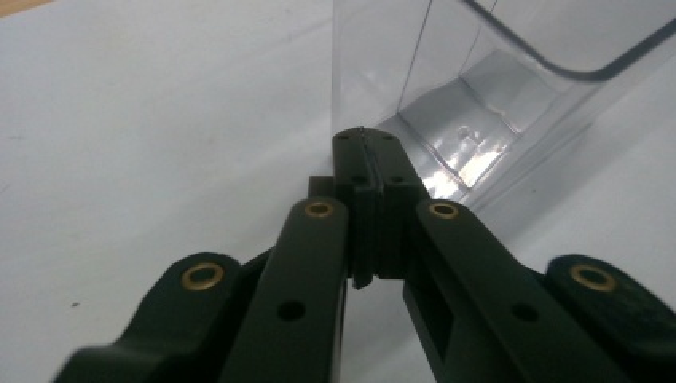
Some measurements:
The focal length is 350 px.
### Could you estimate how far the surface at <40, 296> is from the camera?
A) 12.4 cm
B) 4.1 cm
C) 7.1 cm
A

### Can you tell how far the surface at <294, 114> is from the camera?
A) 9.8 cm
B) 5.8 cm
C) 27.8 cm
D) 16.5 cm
D

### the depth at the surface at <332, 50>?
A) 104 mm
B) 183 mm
B

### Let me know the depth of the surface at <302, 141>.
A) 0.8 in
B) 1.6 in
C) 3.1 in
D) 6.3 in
D

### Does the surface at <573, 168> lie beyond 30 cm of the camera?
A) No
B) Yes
A

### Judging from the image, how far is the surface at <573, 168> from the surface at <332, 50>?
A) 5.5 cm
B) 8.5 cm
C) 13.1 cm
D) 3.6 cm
C

